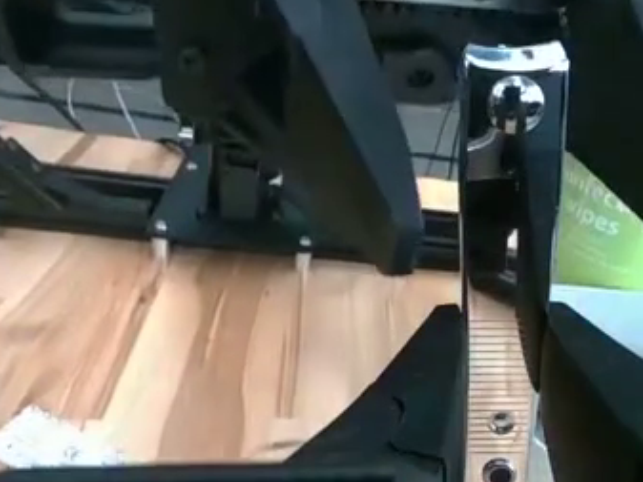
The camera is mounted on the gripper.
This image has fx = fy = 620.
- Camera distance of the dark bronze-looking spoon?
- No dark bronze-looking spoon in this image.
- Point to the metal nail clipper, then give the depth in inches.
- (x=497, y=260), 4 inches
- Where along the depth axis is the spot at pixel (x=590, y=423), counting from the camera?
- Approx. 3 inches.
